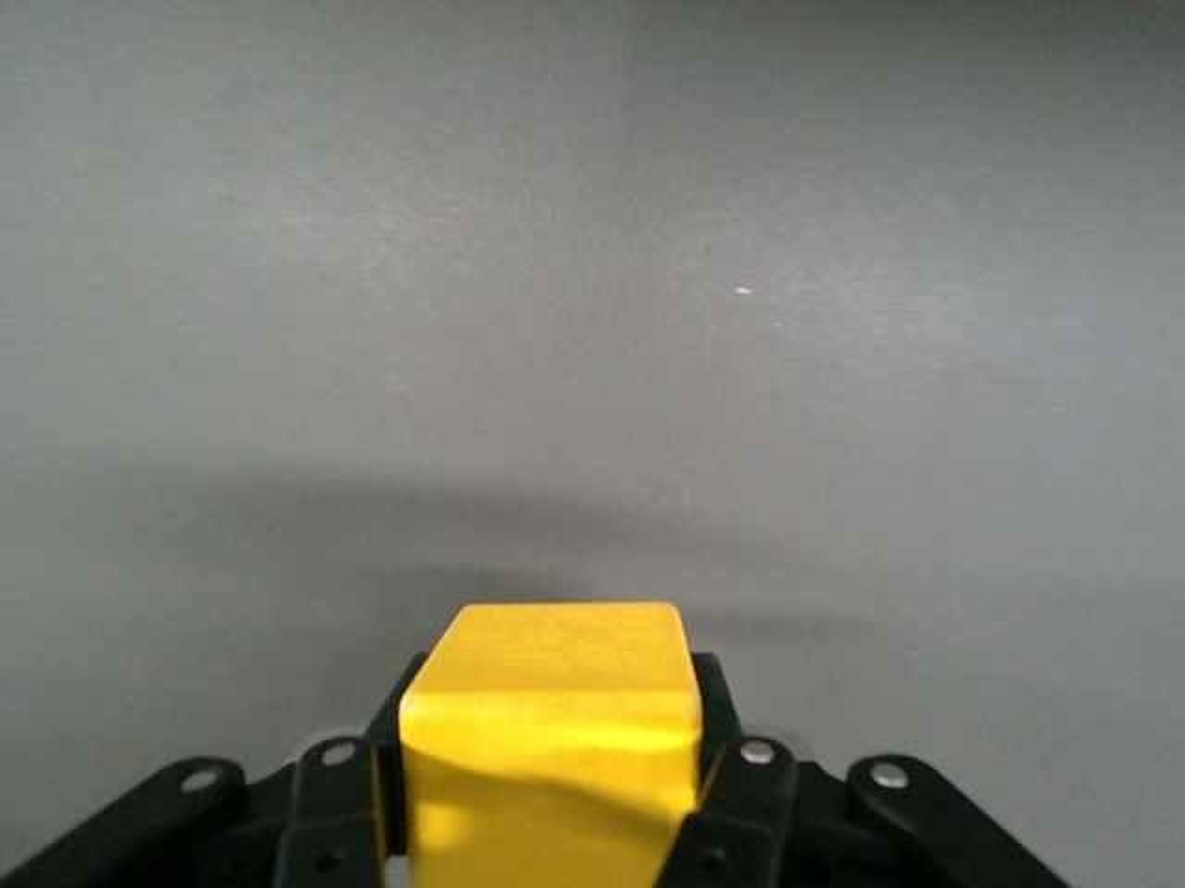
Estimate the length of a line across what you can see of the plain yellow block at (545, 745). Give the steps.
Actual size ≈ 4.7 cm
Edges: (402, 745), (698, 745)
Size in pixels = 698 − 402 = 296 px
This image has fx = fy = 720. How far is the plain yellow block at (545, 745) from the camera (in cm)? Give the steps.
Distance from the camera = focal length × actual size / size in pixels = 720 × 4.7 / 296 = 11.4 cm
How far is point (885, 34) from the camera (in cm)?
24.5
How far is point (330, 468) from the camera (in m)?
0.266
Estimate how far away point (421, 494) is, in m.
0.266
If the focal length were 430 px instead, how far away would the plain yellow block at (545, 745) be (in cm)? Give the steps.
Distance from the camera = focal length × actual size / size in pixels = 430 × 4.7 / 296 = 6.8 cm
